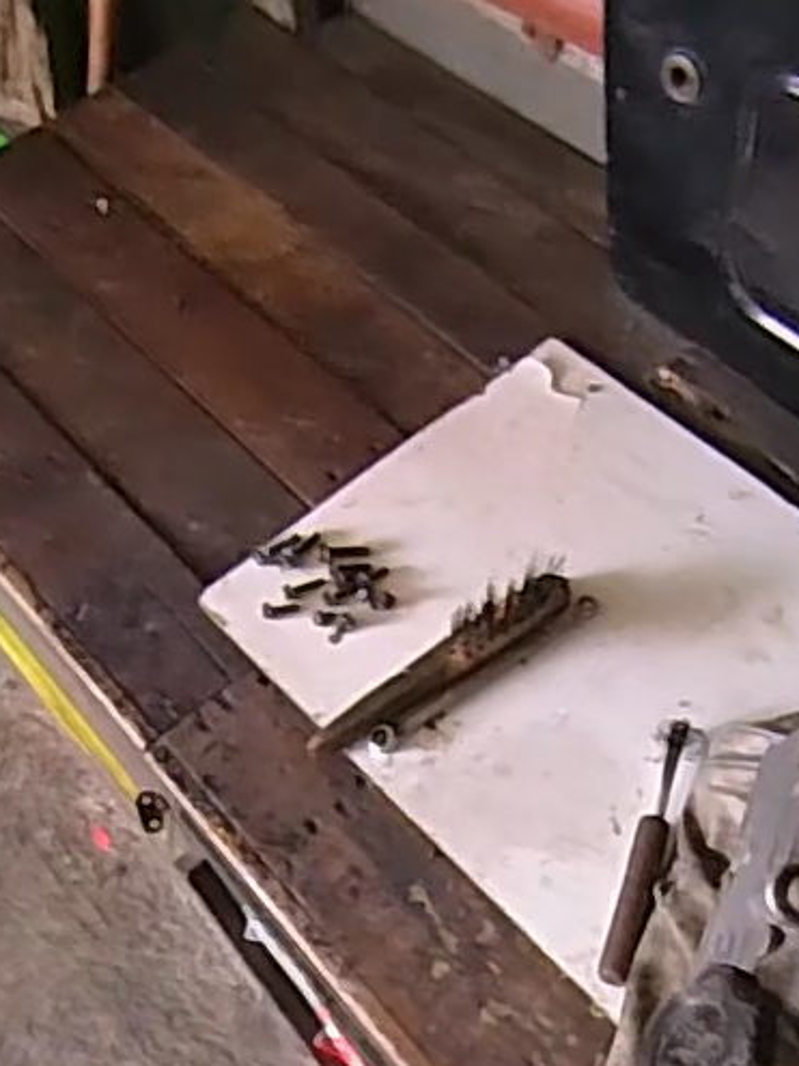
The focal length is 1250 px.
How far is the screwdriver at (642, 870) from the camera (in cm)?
76.7
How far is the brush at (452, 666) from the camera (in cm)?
83.2
